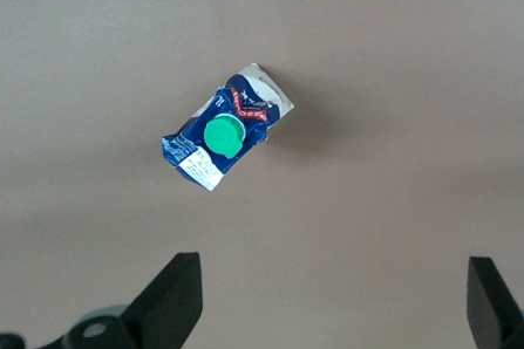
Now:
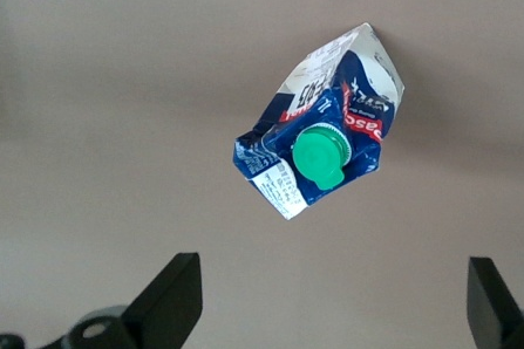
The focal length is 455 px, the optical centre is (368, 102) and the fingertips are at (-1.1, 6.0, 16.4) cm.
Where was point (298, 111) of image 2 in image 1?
[203, 111]
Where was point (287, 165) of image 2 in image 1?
[203, 150]
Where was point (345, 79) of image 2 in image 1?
[234, 87]
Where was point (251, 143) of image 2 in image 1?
[173, 137]
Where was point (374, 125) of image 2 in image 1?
[260, 113]
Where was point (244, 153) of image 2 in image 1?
[169, 145]
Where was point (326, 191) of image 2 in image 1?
[233, 159]
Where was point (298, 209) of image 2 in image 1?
[217, 179]
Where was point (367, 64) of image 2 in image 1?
[253, 83]
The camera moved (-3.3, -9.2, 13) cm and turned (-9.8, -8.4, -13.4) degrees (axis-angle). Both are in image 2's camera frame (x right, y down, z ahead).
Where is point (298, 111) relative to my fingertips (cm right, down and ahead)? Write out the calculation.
Match in image 1: (203, 111)
Lens distortion: small
Corrected for the turn = (203, 111) rotated by (9.8, 8.4, 13.4) degrees = (284, 4)
Shift in y = 4 - 111 = -107 px
Pixels from centre = 4 - 102 = -98 px
Depth = (focal length * move down - pixels from centre * move ahead) / shift = (455 * (-9.2) - (-98) * 13) / (-107) = (-4186 - (-1274)) / (-107) = -2912 / (-107) = 27.2 cm
Right of the camera = (x - centre x) * depth / focal length = (298 - 368) * 27.2 / 455 = -4.2 cm
Down from the camera = (y - centre y) * depth / focal length = (111 - 102) * 27.2 / 455 = 0.5 cm
From the fingertips = (right, down, depth) - fingertips = (-4.2, 0.5, 27.2) - (-1.1, 6.0, 16.4) = (-3.1, -5.5, 10.8) cm
Is that point where the fingertips would close? no
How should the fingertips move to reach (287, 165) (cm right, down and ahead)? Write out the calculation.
Match in image 1: (203, 150)
Lens distortion: small
Corrected for the turn = (203, 150) rotated by (9.8, 8.4, 13.4) degrees = (277, 42)
Shift in y = 42 - 165 = -123 px
Pixels from centre = 42 - 102 = -60 px
Depth = (focal length * move down - pixels from centre * move ahead) / shift = (455 * (-9.2) - (-60) * 13) / (-123) = (-4186 - (-780)) / (-123) = -3406 / (-123) = 27.7 cm
Right of the camera = (x - centre x) * depth / focal length = (287 - 368) * 27.7 / 455 = -4.9 cm
Down from the camera = (y - centre y) * depth / focal length = (165 - 102) * 27.7 / 455 = 3.8 cm
From the fingertips = (right, down, depth) - fingertips = (-4.9, 3.8, 27.7) - (-1.1, 6.0, 16.4) = (-3.8, -2.2, 11.3) cm
Is that point where the fingertips would close? no
